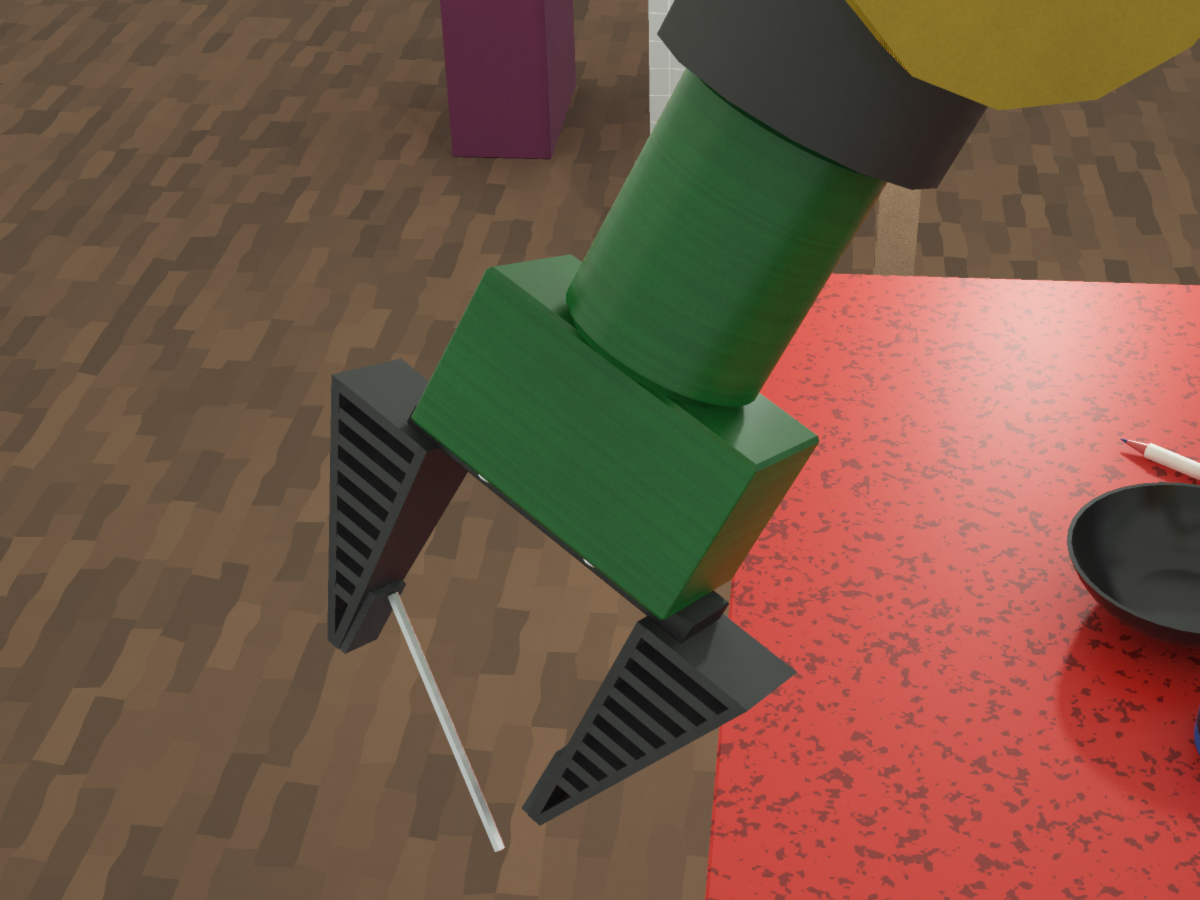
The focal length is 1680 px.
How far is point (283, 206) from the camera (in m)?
3.41
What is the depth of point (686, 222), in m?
0.36
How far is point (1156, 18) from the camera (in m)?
0.32
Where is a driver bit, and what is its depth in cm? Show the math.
Pixel: (446, 722)
Opposite edges: (392, 594), (500, 850)
Size in the image = √((500 − 392)² + (850 − 594)²) = 278 px
Physical size ≈ 7.4 cm
Depth = focal length × physical size / size in the image = 1680 × 7.4 / 278 = 44.7 cm
